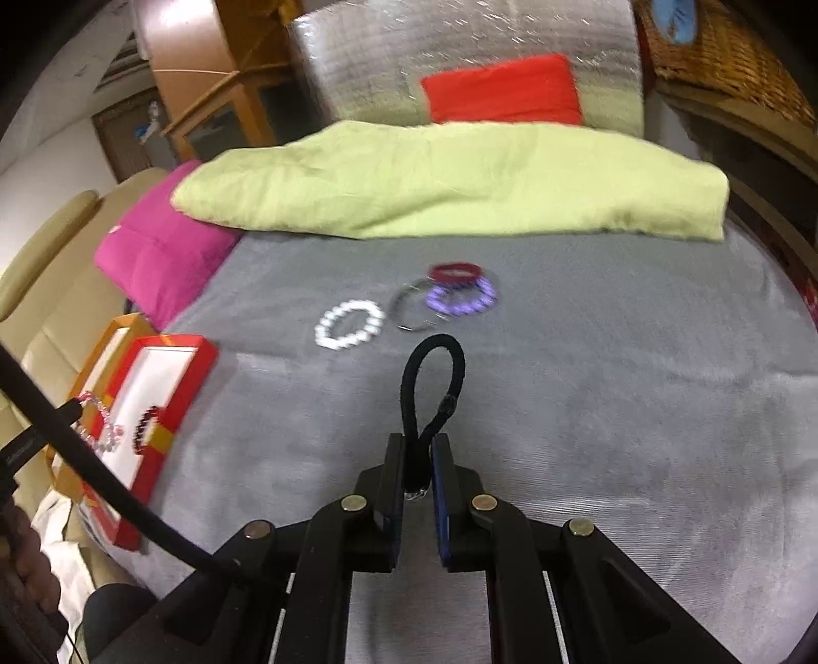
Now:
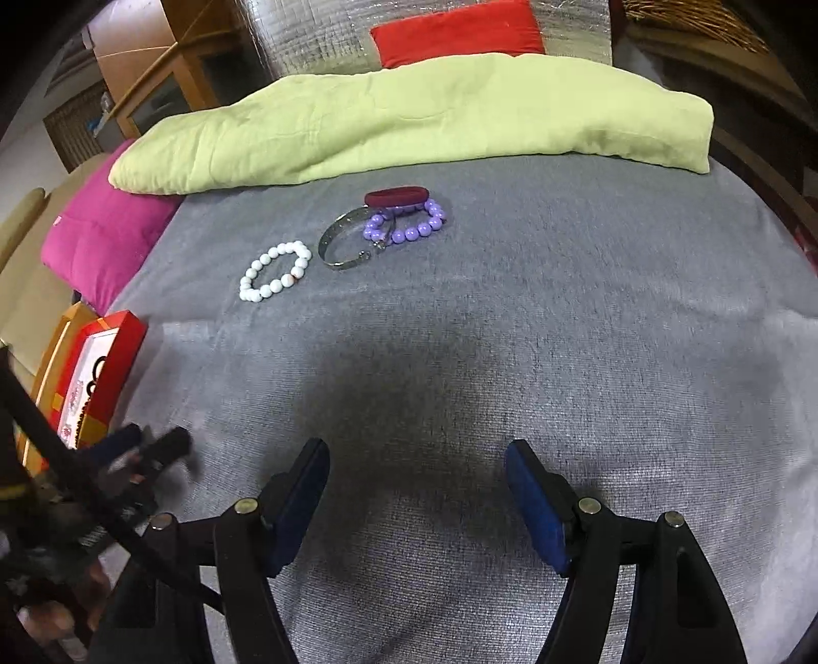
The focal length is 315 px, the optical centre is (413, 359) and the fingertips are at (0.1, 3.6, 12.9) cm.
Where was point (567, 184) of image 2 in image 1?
[594, 265]
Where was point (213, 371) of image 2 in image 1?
[294, 403]
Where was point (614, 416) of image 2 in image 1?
[609, 459]
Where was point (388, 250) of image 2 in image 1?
[449, 320]
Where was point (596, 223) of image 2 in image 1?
[614, 305]
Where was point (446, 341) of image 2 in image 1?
[492, 400]
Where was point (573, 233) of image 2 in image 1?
[594, 314]
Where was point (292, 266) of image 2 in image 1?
[365, 323]
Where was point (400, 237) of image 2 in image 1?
[458, 310]
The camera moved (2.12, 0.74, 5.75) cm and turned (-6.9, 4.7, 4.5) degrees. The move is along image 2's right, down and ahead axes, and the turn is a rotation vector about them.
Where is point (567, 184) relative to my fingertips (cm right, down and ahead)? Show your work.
Same point in image 1: (594, 265)
Lens distortion: too large to triangulate
Estimated depth: about 21.5 cm
Right of the camera: about 13.2 cm
Down from the camera: about -15.0 cm
Offset = (right, down, depth) - fingertips = (13.2, -15.0, 21.5) - (0.1, 3.6, 12.9) = (13.1, -18.6, 8.6) cm
Would the fingertips close on that exact spot? no
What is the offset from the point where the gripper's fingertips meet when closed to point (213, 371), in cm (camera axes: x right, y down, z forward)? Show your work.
Same point in image 1: (294, 403)
Lens distortion: too large to triangulate
Estimated depth: about 18.6 cm
Right of the camera: about -13.8 cm
Down from the camera: about 0.8 cm
Offset = (right, down, depth) - fingertips = (-13.8, 0.8, 18.6) - (0.1, 3.6, 12.9) = (-13.9, -2.8, 5.7) cm
Would the fingertips close on that exact spot? no
